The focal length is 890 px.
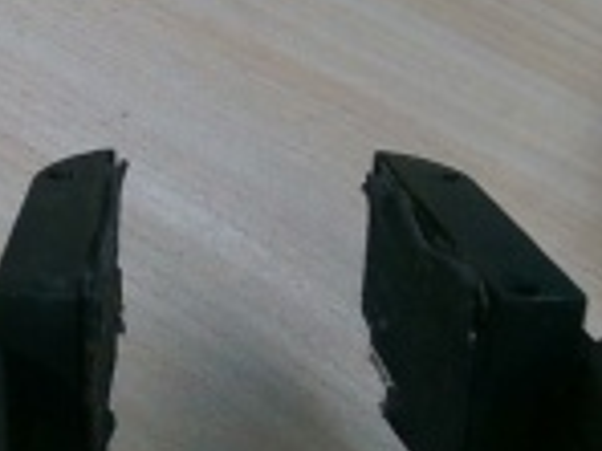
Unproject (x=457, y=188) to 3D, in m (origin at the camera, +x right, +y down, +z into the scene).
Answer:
(0.015, -0.004, 0.091)

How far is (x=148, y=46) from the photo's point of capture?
0.150 meters

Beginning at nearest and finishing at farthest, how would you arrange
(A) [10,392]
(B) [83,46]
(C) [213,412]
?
(A) [10,392] → (C) [213,412] → (B) [83,46]

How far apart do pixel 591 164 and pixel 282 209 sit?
2.01 inches

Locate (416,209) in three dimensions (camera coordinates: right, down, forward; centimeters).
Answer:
(1.1, -0.2, 8.9)

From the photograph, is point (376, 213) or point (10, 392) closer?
point (10, 392)

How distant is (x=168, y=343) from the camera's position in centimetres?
12.6

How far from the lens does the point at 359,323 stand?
0.434ft

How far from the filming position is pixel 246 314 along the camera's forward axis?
13.0cm

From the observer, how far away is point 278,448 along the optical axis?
0.122 meters

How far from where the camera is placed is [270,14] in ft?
0.514

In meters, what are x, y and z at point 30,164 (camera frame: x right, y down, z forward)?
(-0.043, -0.010, 0.137)

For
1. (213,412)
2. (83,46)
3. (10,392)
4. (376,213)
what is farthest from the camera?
(83,46)

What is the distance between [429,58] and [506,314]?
3.59 inches

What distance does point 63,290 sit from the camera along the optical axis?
71mm

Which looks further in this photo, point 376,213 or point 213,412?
point 213,412

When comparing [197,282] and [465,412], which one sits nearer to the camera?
[465,412]

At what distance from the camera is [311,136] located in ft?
0.479

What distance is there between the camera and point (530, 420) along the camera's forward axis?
0.076 meters

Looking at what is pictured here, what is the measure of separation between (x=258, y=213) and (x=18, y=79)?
0.154 ft

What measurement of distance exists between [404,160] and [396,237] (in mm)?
10
